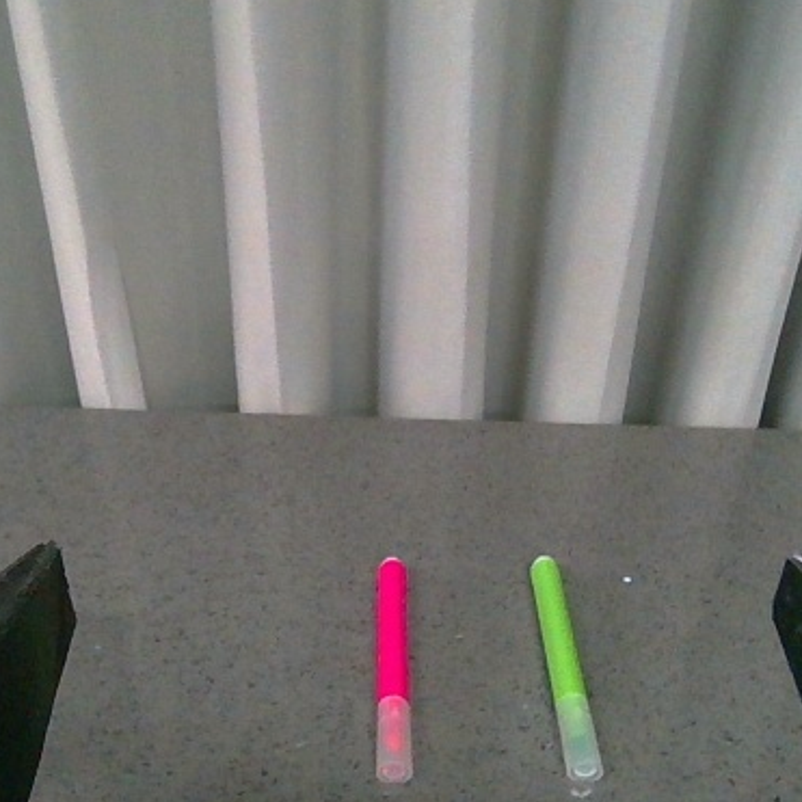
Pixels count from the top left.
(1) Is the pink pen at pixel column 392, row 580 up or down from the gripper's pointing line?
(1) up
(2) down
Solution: 2
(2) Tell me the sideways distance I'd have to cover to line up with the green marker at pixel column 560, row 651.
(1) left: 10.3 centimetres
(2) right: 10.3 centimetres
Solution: 2
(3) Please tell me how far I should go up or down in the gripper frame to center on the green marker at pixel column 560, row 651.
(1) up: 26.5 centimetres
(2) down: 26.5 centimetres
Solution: 2
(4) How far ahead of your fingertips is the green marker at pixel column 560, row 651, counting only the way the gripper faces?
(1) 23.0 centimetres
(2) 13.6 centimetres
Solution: 1
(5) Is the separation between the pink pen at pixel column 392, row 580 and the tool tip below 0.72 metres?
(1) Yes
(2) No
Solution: 1
